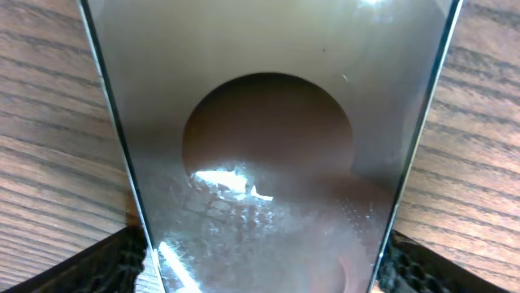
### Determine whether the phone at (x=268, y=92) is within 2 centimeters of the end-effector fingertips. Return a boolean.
false

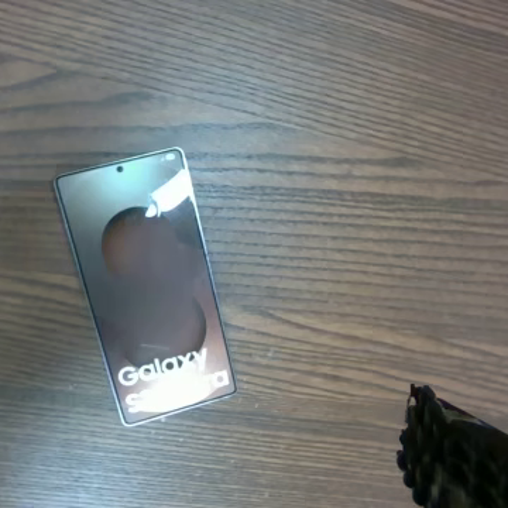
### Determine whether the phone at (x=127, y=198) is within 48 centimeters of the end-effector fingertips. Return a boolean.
true

